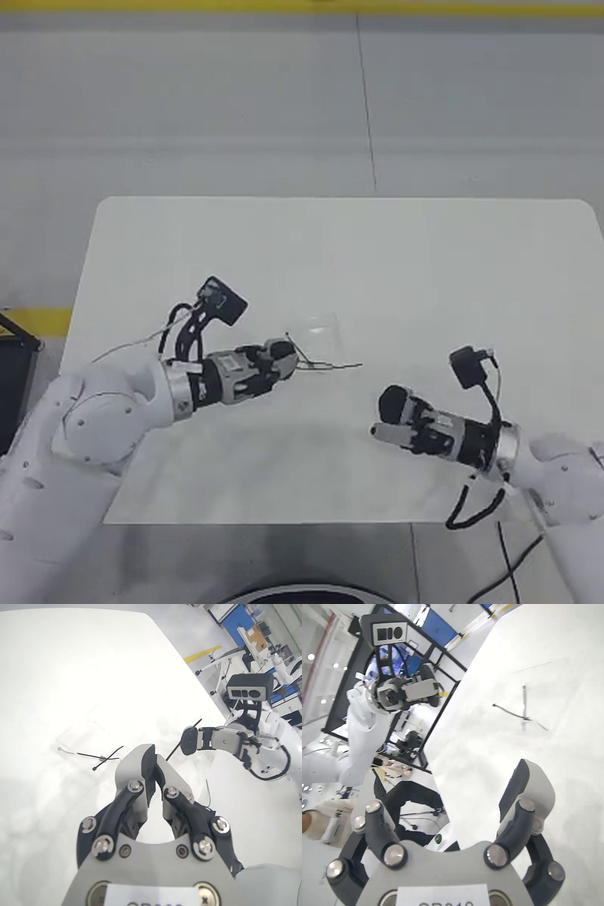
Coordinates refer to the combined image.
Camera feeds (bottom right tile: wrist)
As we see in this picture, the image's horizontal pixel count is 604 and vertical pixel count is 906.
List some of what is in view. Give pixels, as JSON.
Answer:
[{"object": "crossed ties", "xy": [523, 717]}]

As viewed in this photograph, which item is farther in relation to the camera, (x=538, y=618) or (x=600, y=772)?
(x=538, y=618)

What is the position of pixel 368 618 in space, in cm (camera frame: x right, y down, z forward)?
(-12.6, -20.4, 18.9)

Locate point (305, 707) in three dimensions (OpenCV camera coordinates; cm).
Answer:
(-341.7, -109.8, 302.5)

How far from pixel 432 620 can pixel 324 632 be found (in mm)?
2513

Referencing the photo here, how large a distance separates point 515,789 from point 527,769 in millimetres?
14

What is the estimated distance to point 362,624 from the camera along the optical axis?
196 millimetres

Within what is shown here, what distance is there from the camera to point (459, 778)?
32.2 centimetres

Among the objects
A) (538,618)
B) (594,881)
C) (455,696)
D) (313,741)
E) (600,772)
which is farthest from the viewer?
(313,741)

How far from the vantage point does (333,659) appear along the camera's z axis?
296.7 centimetres

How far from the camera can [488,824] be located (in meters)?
0.220

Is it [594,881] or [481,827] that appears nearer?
[594,881]

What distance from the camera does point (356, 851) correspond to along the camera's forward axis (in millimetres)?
70

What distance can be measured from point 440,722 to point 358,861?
1.614ft

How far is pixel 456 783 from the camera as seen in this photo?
1.058 feet

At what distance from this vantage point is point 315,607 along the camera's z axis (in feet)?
6.577

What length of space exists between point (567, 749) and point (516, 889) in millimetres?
174

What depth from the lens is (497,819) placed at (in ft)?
0.688
